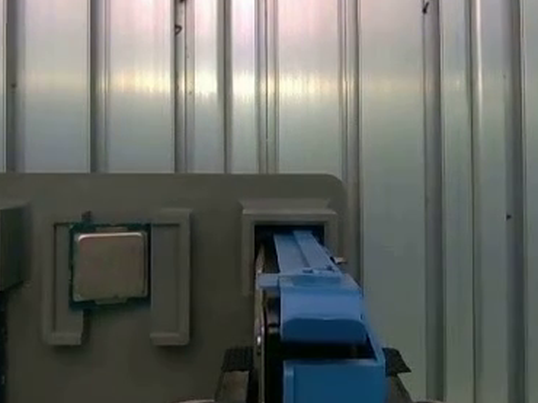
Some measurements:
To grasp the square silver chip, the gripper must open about thirty-two millimetres.
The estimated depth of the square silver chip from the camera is two hundred fifty-six millimetres.
